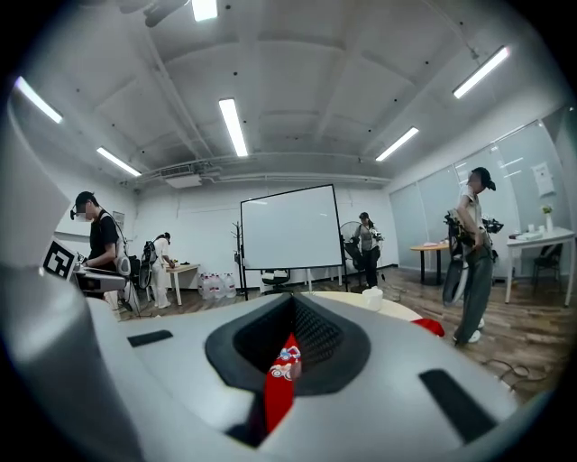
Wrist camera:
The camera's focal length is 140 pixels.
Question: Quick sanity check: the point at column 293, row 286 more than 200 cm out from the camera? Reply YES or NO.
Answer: YES

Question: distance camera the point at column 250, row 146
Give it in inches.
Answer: I'd say 126.0 in.

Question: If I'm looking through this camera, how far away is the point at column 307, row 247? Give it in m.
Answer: About 1.466 m from the camera.

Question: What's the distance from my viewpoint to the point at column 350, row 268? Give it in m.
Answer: 3.575 m or so.

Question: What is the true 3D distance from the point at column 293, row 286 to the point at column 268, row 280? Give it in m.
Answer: 1.014 m

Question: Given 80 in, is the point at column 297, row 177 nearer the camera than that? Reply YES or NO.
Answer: NO

